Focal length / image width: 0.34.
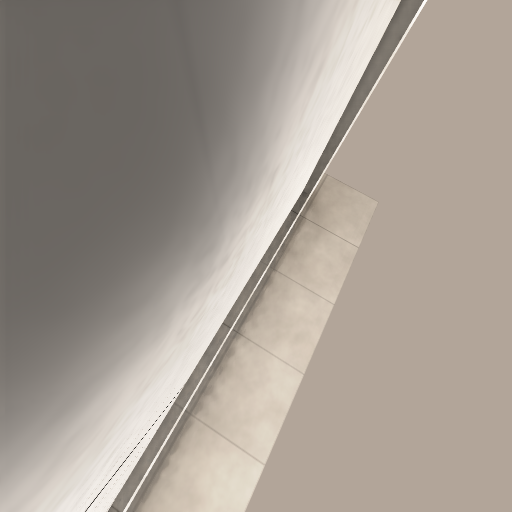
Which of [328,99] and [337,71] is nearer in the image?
[337,71]

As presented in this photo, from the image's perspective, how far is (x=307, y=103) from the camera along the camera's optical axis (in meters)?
0.238

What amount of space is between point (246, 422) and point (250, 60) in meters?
1.318

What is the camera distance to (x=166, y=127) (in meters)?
0.073

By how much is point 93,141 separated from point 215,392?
4.077ft

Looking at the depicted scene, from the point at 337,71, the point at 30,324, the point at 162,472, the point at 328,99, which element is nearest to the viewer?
the point at 30,324

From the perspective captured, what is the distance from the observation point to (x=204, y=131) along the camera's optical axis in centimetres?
9.3

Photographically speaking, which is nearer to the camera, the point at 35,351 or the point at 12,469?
the point at 35,351

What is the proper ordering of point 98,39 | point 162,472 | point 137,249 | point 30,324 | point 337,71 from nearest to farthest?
point 98,39
point 30,324
point 137,249
point 337,71
point 162,472

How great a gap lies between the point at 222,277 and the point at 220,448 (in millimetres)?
1109

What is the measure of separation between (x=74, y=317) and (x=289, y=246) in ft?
4.155

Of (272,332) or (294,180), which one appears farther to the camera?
(272,332)

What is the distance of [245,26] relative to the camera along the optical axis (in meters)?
0.081

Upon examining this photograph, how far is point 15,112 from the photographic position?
39 millimetres

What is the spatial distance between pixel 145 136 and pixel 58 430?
17.9cm

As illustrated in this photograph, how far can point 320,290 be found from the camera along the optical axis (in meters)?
1.235

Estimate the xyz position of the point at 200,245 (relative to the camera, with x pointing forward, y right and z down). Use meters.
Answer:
(0.168, -0.049, -0.009)

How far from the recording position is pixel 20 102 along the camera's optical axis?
0.039 meters

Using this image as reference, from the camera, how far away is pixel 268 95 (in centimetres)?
13.4

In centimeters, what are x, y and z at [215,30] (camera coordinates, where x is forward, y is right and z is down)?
(7.0, -1.5, -8.2)

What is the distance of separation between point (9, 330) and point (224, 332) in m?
1.137

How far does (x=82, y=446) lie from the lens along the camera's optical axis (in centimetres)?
16.8

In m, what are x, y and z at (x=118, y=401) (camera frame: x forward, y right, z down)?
(0.192, -0.138, 0.146)
